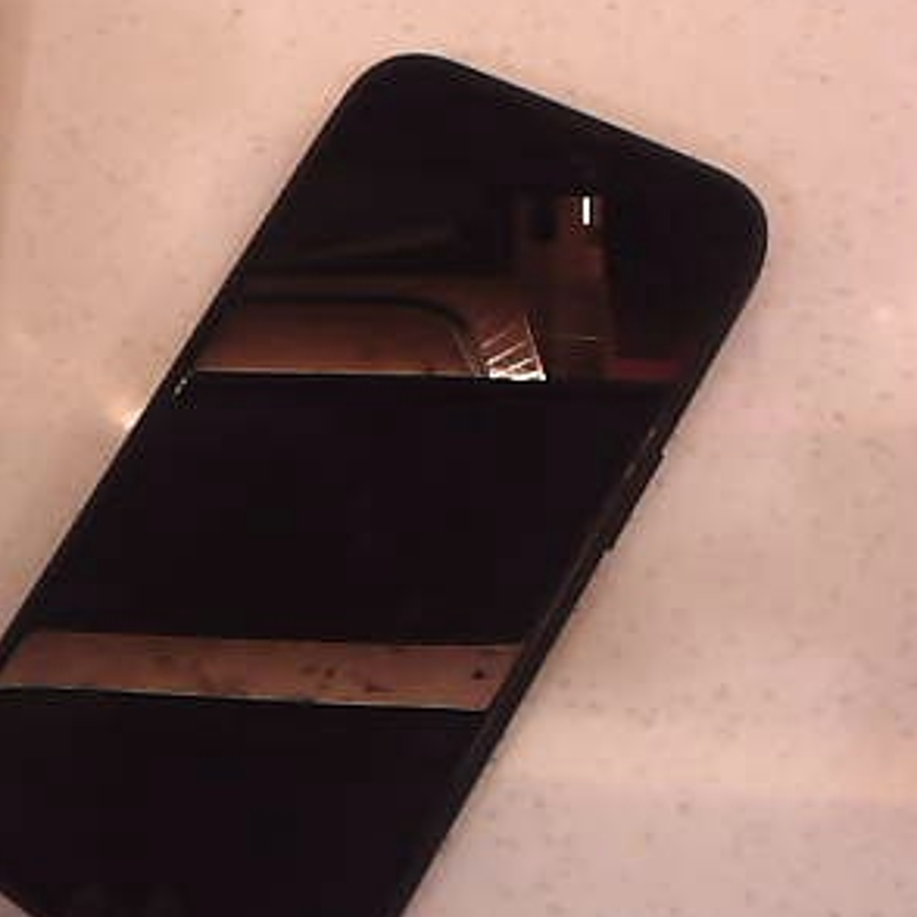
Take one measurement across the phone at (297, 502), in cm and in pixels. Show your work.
Physical span ≈ 7.9 cm
Endpoints: (147, 408), (544, 656)
Span in the image = √((544 − 147)² + (656 − 408)²) = 468 px
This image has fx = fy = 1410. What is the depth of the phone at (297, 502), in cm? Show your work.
Depth = focal length × physical span ÷ span in the image = 1410 × 7.9 ÷ 468 = 23.8 cm
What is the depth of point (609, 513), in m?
0.224
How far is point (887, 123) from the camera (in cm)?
24.6
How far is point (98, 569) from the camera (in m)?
0.240
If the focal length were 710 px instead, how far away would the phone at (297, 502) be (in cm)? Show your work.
Depth = focal length × physical span ÷ span in the image = 710 × 7.9 ÷ 468 = 12.0 cm
